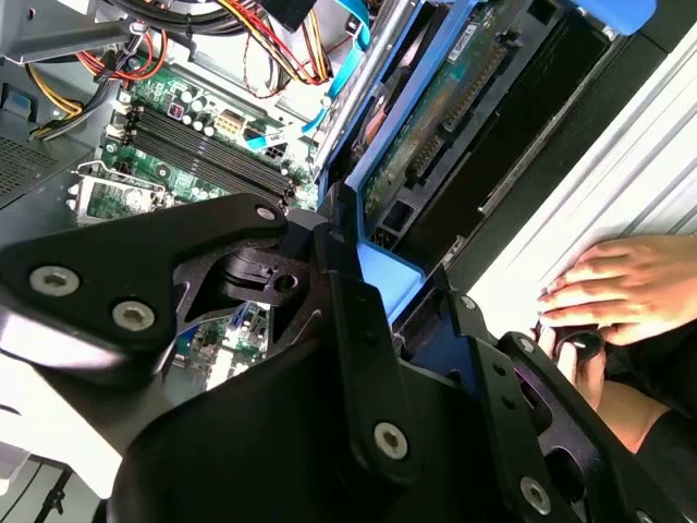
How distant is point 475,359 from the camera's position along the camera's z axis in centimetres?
9.7

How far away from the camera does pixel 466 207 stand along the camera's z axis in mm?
132

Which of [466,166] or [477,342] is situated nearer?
[477,342]

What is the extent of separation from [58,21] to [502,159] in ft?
0.778

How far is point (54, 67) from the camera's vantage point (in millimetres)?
328

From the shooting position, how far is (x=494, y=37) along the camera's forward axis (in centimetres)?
11.5

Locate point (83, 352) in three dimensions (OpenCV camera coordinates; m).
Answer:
(-0.038, 0.014, 0.062)

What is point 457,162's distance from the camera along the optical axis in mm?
127

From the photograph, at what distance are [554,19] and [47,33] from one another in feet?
0.776

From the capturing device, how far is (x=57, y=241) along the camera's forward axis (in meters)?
0.072

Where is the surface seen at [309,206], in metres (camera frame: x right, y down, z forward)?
(-0.033, -0.047, 0.381)

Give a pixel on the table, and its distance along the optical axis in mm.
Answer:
(643, 162), 382 mm

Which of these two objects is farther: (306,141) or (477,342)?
(306,141)

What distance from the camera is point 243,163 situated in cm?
35.7

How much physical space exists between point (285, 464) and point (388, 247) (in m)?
0.090

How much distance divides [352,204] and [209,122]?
9.49 inches

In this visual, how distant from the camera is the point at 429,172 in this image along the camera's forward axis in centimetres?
13.1

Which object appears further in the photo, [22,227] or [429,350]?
[22,227]
